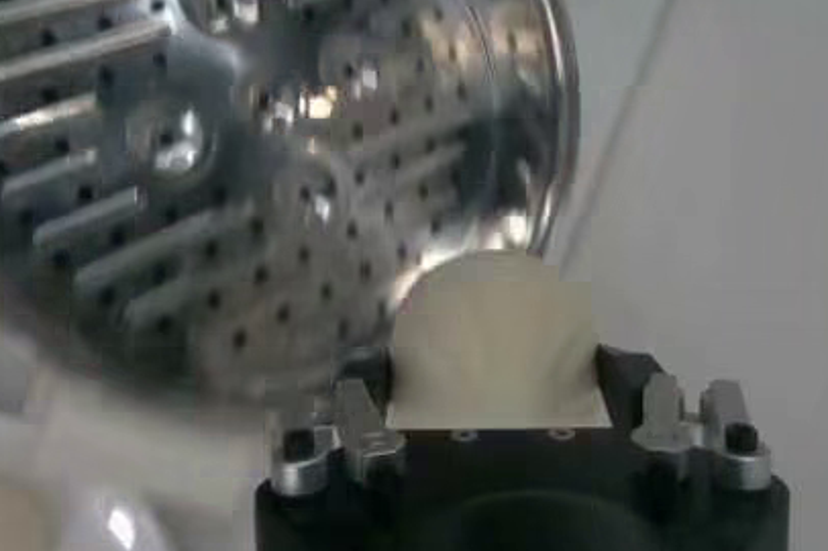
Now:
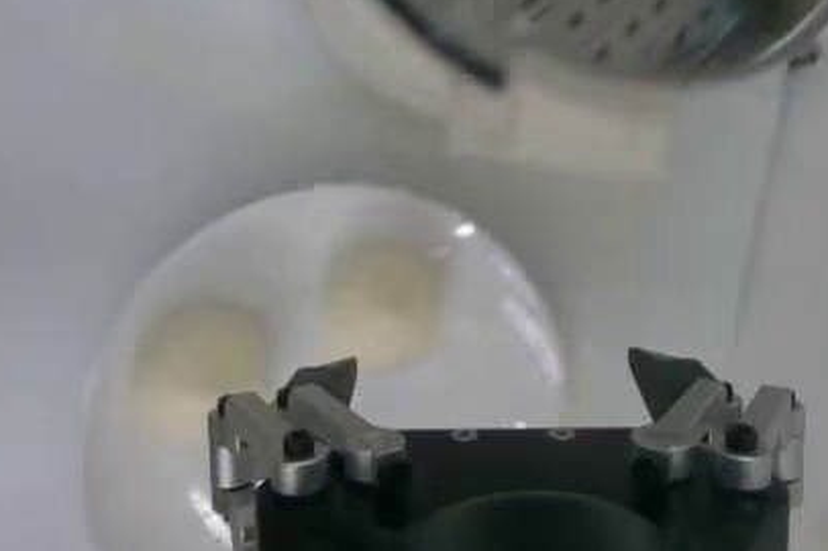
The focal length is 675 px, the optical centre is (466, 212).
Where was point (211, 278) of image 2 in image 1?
out of view
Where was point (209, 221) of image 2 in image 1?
out of view
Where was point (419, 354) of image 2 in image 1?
out of view
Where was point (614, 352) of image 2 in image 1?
out of view
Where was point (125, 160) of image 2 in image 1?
out of view
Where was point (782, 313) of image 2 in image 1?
out of view
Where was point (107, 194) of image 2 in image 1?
out of view
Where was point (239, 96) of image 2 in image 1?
out of view
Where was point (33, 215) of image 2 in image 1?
out of view
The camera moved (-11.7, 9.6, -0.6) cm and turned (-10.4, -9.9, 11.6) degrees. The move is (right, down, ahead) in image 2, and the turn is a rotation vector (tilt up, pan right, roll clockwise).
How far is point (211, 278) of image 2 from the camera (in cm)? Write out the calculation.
Same point in image 1: out of view, so can't triangulate
Depth ≈ 40.6 cm
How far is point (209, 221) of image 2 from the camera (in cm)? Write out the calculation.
Same point in image 1: out of view, so can't triangulate
Depth ≈ 42.1 cm
